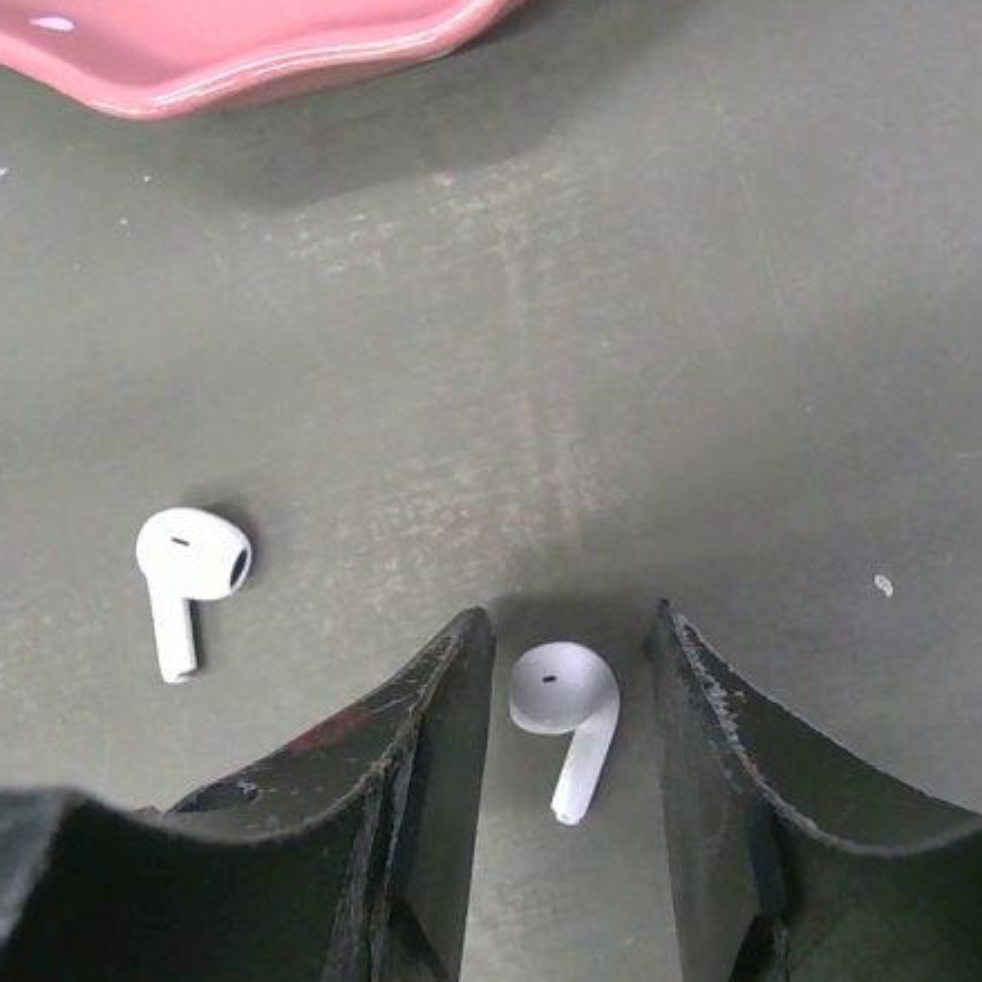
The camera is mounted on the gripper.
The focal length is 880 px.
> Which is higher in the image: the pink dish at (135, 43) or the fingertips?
the pink dish at (135, 43)
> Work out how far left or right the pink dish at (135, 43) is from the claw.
73 millimeters left
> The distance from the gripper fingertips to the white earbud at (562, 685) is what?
9 millimeters
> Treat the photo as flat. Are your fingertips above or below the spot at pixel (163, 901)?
above
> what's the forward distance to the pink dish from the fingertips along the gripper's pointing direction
74 millimeters
